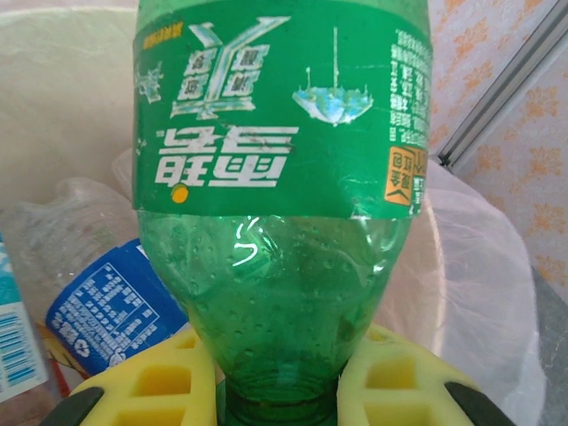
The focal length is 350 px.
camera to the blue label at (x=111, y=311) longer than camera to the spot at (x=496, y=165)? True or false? false
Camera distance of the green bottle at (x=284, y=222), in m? It's roughly 0.052 m from the lens.
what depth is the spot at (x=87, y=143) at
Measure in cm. It's 25.3 cm away.
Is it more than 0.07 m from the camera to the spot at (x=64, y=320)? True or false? true
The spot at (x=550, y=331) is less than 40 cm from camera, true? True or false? false
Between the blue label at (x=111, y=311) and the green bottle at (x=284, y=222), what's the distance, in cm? Roughly 10.5 cm.
